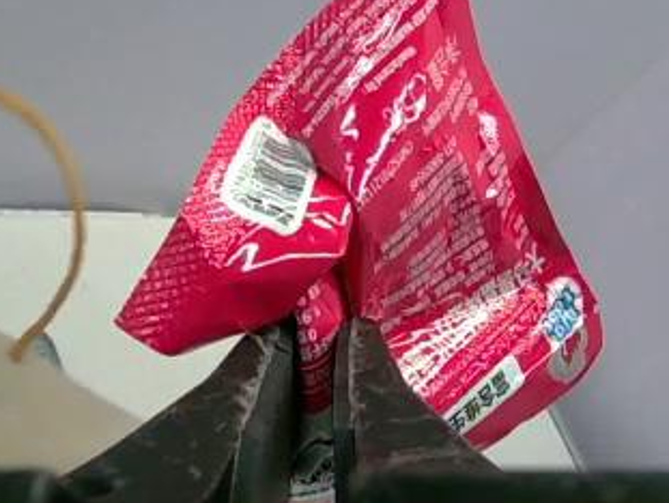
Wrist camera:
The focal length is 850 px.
[request] Point (54,65) and point (274,166): which is further from the camera? Reply in plain English.
[reply] Point (54,65), by depth.
[request] Point (394,398) and point (353,250): which is further from the camera? Reply in plain English.
[reply] Point (353,250), by depth.
[request] Point (24,37) and point (134,407): which is further from the camera? Reply in plain English.
[reply] Point (134,407), by depth.
